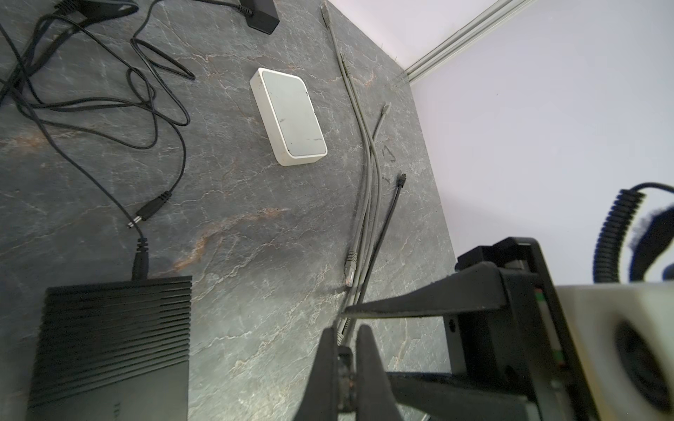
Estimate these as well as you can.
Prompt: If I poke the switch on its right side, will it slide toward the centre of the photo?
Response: No.

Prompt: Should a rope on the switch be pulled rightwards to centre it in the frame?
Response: Yes.

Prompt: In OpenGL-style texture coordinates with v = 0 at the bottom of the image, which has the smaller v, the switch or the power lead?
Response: The switch.

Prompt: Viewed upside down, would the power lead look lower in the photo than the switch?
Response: Yes.

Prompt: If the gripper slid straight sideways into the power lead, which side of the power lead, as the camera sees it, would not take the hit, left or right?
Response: Left.

